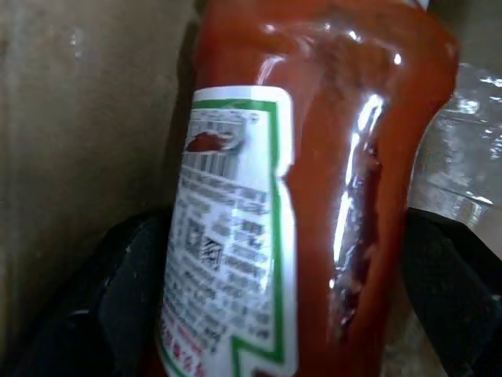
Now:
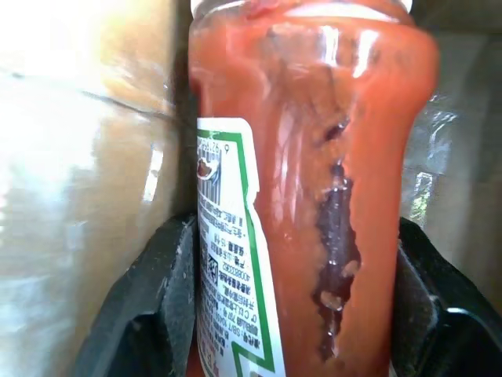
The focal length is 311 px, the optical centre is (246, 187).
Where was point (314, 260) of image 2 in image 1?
moved
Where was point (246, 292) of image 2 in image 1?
moved
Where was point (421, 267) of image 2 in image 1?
on the gripper
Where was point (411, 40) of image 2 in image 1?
moved
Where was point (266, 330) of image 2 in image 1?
moved
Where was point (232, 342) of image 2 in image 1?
moved
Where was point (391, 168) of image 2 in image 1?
moved
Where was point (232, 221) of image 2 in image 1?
moved
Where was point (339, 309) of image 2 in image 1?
moved
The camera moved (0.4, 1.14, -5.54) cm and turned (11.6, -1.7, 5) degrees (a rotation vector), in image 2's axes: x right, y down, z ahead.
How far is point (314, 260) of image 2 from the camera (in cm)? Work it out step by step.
In image 1: it moved, so can't triangulate
Depth: about 6.2 cm
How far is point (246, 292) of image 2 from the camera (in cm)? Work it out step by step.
In image 1: it moved, so can't triangulate
Depth: about 6.6 cm
